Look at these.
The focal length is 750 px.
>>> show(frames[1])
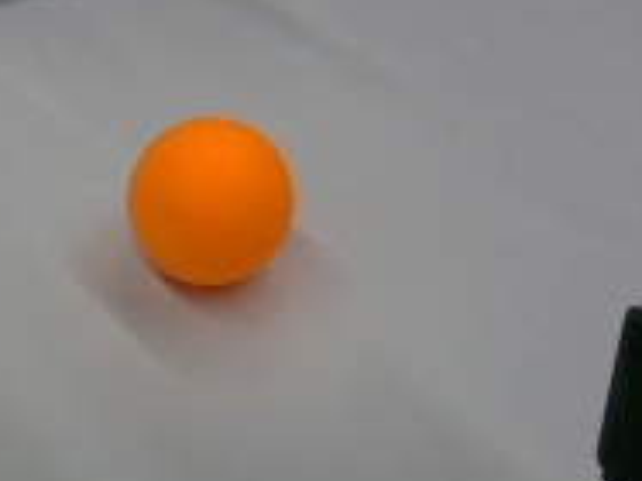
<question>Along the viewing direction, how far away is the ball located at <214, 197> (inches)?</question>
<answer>6.4 inches</answer>
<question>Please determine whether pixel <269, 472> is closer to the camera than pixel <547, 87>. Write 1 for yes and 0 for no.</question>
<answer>1</answer>
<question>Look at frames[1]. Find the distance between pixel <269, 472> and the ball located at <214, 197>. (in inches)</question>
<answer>2.4 inches</answer>
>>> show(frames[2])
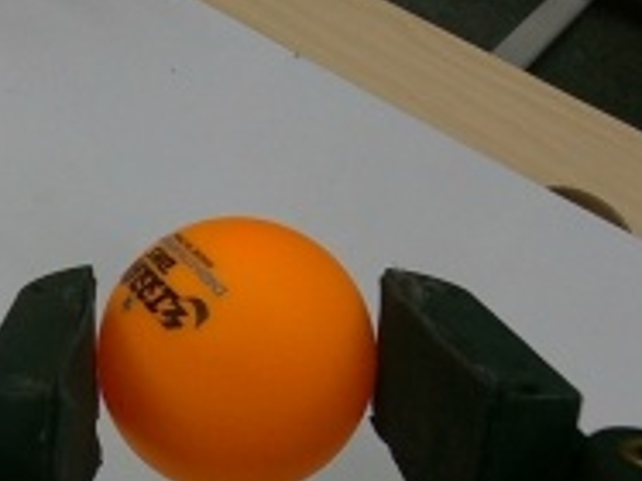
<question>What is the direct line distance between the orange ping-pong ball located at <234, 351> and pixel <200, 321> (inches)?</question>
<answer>0.2 inches</answer>
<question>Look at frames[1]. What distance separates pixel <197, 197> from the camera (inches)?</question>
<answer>6.4 inches</answer>
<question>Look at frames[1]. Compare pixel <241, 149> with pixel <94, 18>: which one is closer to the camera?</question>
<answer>pixel <241, 149></answer>
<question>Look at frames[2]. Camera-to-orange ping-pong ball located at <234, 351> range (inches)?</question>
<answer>3.2 inches</answer>
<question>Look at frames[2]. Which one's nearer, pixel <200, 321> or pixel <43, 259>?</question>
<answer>pixel <200, 321></answer>
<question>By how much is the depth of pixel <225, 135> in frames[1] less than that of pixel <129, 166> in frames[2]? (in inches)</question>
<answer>5.0 inches</answer>
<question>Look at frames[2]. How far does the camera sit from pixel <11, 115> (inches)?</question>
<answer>11.9 inches</answer>
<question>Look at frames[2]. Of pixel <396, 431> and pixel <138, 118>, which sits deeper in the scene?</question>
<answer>pixel <138, 118></answer>
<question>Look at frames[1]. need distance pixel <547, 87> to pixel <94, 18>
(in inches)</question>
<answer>6.5 inches</answer>
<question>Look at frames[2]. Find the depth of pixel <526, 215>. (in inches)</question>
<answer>12.7 inches</answer>
